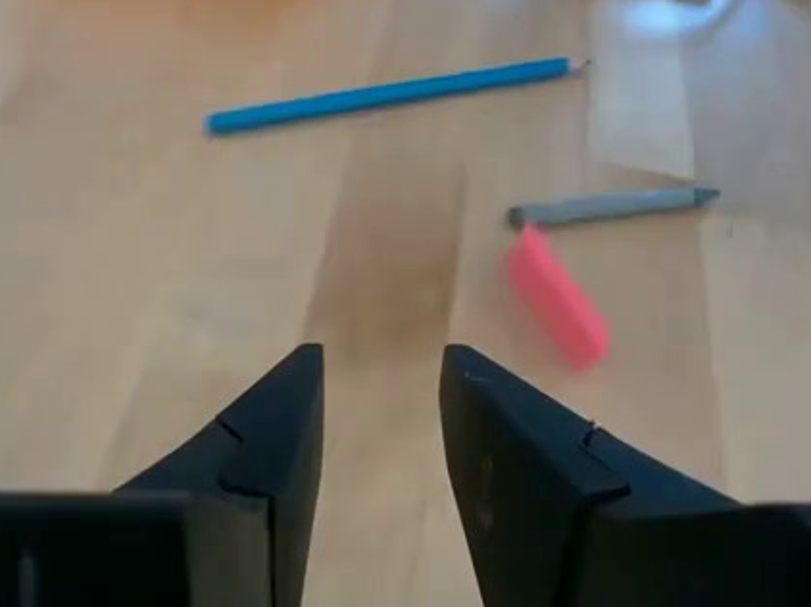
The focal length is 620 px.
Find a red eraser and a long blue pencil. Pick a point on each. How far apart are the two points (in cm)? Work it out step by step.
Red eraser: pixel (569, 317), depth ~ 21.1 cm
Long blue pencil: pixel (421, 89), depth ~ 25.6 cm
Gap in the image plane ~ 10.0 cm
Depth gap = 25.6 - 21.1 = 4.5 cm
Straight-line distance = sqrt(gap in the image plane**2 + depth gap**2) = sqrt(10.0**2 + 4.5**2) = 11.0 cm
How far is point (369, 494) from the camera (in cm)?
17.8
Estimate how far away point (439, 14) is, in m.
0.285
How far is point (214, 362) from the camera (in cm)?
19.5
